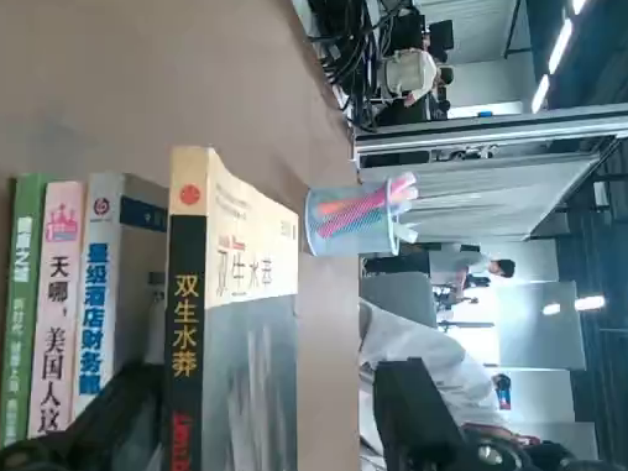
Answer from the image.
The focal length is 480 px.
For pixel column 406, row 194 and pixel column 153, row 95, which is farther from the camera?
pixel column 406, row 194

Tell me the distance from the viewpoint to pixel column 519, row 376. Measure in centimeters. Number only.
622.5

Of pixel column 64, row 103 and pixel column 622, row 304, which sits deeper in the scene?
pixel column 622, row 304

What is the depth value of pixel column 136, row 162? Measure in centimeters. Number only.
24.6

